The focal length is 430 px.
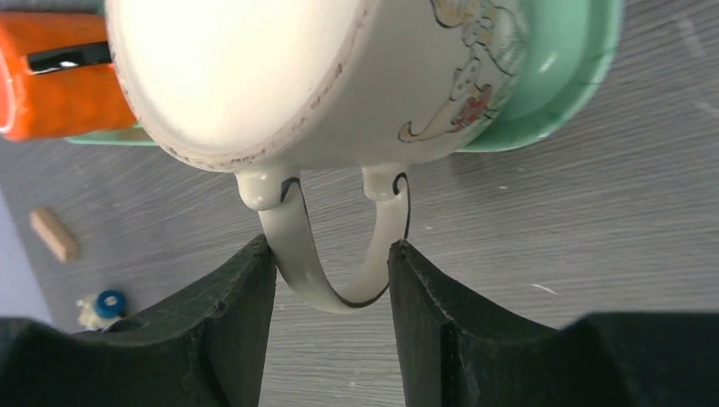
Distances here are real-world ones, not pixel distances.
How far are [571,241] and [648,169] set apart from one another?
42 mm

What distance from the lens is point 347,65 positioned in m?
0.09

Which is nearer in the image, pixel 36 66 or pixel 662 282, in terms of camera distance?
pixel 662 282

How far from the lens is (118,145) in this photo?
0.37 metres

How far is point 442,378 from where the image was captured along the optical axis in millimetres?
74

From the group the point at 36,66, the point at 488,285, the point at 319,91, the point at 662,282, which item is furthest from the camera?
the point at 36,66

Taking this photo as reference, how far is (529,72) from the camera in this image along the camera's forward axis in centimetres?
17.8

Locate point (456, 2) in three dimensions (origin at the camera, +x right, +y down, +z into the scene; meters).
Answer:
(0.023, -0.047, 0.101)

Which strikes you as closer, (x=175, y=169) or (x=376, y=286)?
(x=376, y=286)

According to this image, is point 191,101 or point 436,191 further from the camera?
point 436,191

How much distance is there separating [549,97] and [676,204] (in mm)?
62

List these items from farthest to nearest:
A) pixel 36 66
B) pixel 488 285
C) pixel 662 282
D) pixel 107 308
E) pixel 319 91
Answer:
pixel 107 308 → pixel 36 66 → pixel 488 285 → pixel 662 282 → pixel 319 91

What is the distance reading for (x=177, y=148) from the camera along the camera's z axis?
0.11 m

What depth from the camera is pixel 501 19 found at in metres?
0.12

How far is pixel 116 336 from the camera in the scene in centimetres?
6.2

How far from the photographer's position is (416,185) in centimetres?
22.4

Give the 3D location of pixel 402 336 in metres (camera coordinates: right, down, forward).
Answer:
(0.012, 0.036, 0.119)

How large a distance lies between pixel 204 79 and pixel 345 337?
0.21m

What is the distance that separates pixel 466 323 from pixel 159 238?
1.154ft

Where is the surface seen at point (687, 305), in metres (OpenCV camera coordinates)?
(0.127, 0.039, 0.171)

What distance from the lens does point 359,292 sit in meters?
0.15

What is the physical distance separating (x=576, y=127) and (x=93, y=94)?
11.59 inches

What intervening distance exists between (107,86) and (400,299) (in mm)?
275
